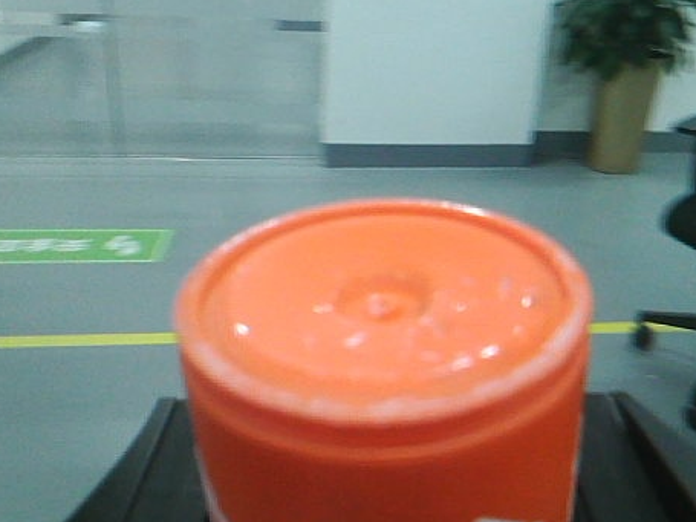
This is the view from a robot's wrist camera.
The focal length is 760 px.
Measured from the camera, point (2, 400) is 1.81 m away.
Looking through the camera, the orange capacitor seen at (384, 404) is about 0.07 m away.
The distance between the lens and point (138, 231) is 2.71 m.
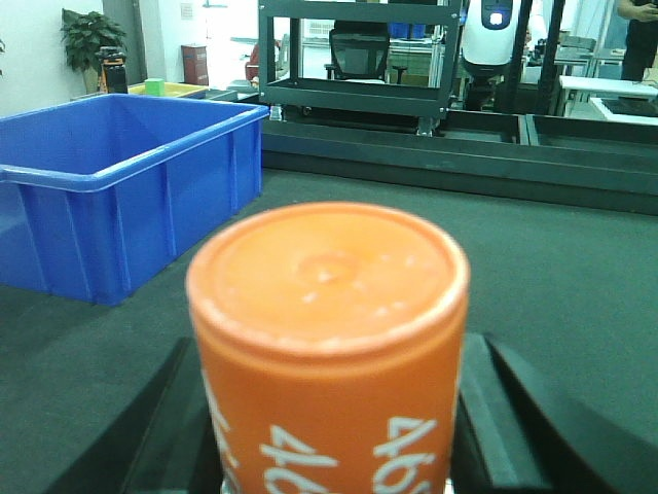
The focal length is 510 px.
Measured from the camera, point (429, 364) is 0.07 m away.
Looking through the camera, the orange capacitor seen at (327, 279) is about 0.08 m away.
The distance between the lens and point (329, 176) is 1.14 m.
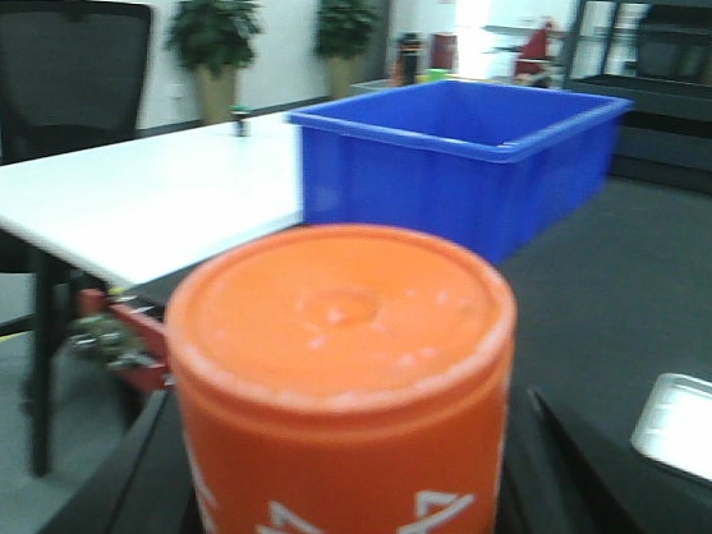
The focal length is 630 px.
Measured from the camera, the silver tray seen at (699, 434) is 0.56 m away.
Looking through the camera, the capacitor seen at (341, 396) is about 0.07 m away.
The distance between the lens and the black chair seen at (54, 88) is 1.83 m.
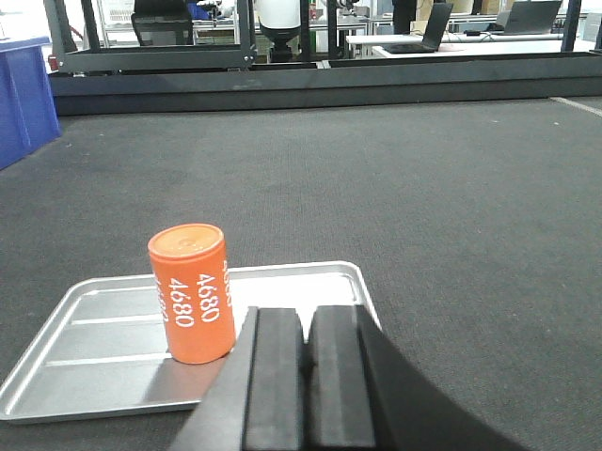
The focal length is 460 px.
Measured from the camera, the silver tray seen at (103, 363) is 0.31 m away.
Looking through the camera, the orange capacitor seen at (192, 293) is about 0.29 m away.
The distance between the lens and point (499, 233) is 0.46 m.
